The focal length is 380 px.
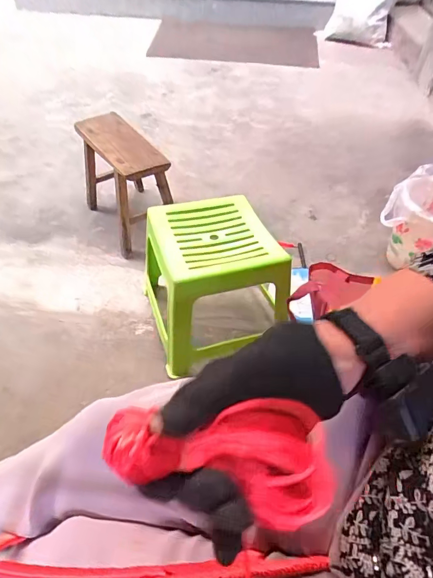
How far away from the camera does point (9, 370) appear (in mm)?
846

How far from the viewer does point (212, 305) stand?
1.02 metres

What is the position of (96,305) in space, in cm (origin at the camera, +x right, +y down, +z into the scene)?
(-32.3, 4.5, 101.1)

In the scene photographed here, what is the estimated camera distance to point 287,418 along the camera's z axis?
0.730 ft

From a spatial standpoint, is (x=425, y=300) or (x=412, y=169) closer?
(x=425, y=300)

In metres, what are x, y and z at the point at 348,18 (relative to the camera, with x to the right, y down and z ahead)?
(0.727, -1.491, 2.072)

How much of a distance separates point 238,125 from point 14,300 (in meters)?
1.18

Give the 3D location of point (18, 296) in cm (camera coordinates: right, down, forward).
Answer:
(-53.4, 1.9, 101.2)

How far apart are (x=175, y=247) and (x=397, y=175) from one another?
128.2cm

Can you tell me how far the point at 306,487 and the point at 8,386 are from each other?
798 mm

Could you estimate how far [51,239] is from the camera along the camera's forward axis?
4.065 feet

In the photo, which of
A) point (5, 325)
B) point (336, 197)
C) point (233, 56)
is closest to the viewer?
point (5, 325)

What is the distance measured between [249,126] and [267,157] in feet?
0.87

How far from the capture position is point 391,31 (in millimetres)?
2185

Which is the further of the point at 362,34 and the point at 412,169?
the point at 362,34

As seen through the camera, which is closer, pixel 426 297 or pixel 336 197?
pixel 426 297

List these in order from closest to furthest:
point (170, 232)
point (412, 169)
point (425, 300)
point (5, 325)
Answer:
1. point (425, 300)
2. point (170, 232)
3. point (5, 325)
4. point (412, 169)

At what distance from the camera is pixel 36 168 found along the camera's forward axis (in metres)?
1.41

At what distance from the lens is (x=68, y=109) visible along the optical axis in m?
1.66

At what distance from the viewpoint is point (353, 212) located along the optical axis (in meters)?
1.31

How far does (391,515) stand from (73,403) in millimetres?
755

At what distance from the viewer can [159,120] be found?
66.48 inches

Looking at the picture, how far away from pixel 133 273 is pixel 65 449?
2.513ft
